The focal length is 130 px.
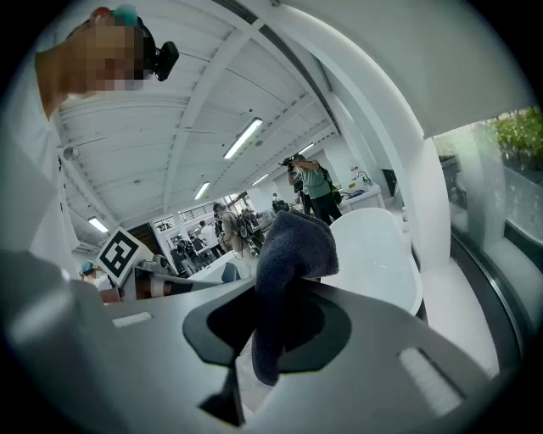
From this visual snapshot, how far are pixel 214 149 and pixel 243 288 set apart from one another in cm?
324.9

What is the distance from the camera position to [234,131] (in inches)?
94.27

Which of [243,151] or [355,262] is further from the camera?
[243,151]

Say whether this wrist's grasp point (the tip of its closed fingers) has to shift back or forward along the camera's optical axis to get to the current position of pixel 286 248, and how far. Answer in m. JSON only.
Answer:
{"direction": "back", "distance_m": 0.023}

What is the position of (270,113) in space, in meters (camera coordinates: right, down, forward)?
(-0.007, -2.124, 2.267)

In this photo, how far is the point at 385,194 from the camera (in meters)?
1.667

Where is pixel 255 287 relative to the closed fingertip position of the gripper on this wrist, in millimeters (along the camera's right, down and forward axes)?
(-3, -2, -25)

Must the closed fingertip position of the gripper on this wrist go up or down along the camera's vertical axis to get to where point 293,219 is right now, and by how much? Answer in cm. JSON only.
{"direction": "up", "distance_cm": 5.0}

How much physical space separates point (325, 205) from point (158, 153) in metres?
3.141

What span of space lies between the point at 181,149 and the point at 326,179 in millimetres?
2563

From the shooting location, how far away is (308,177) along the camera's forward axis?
199.6 cm

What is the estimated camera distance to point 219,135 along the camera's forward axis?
7.405 ft

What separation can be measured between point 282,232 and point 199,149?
10.111 feet

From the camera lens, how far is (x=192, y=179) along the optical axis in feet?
10.976

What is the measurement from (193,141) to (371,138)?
290.8 cm

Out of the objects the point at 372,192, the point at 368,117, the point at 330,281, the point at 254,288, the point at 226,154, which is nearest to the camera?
the point at 254,288

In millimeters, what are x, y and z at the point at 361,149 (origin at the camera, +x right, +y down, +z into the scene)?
(1488, -1063, 1699)

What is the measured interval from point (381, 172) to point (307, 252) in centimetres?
242.1

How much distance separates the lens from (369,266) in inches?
41.59

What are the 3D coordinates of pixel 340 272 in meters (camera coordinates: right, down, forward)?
(0.651, 0.539, 1.046)

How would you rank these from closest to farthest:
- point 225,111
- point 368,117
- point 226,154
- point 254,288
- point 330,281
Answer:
point 254,288
point 368,117
point 330,281
point 225,111
point 226,154

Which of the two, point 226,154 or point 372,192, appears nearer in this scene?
point 372,192

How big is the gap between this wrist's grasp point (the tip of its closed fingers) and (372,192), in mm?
1705

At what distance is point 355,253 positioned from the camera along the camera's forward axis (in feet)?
3.959

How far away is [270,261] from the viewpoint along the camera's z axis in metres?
0.082

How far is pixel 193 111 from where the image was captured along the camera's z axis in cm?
128.8

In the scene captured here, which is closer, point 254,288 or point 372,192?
point 254,288
